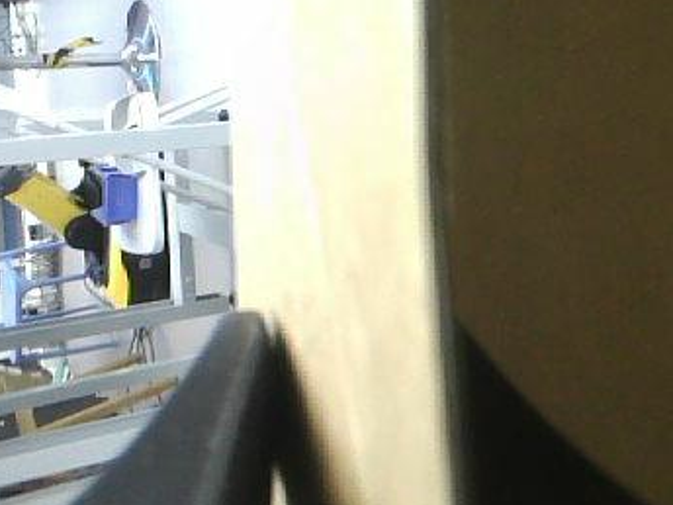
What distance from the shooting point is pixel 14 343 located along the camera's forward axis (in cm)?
317.3

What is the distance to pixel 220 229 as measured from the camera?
117.33 inches

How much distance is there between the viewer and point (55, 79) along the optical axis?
174.81 inches

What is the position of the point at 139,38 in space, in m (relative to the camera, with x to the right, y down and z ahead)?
(-0.812, -0.881, 3.906)

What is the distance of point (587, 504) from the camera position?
0.079 meters

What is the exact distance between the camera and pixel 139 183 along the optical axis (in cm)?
261.0

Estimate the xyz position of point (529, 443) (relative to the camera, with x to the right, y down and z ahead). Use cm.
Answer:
(1.7, 1.6, 8.7)

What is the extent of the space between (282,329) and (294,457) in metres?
0.014

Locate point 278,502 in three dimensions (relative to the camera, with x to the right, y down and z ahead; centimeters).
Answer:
(-0.6, 2.4, 10.0)

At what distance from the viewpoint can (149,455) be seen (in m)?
0.087

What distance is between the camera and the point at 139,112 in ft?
8.389

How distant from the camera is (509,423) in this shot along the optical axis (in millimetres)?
88

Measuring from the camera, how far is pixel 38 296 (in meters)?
5.159
